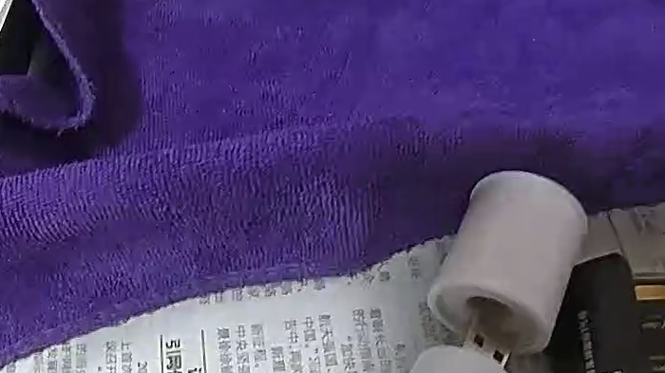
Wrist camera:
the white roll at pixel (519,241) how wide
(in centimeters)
It's about 2.6 cm across.

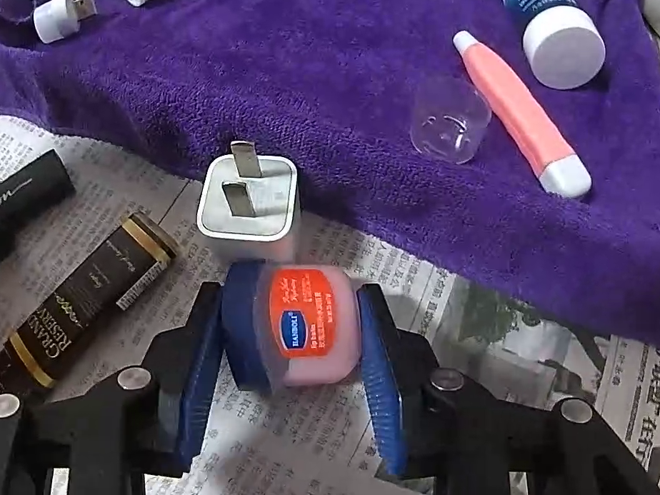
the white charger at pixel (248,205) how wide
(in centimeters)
It's about 2.7 cm across.

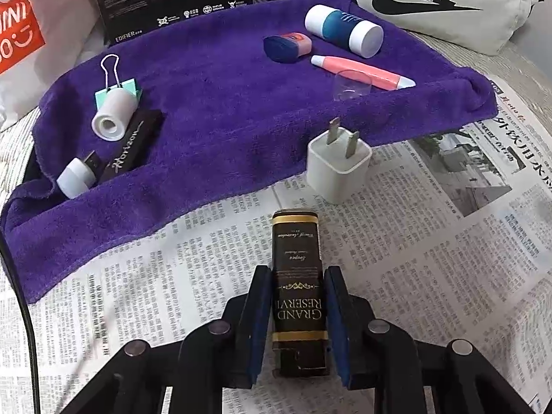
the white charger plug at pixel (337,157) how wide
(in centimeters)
It's about 3.7 cm across.

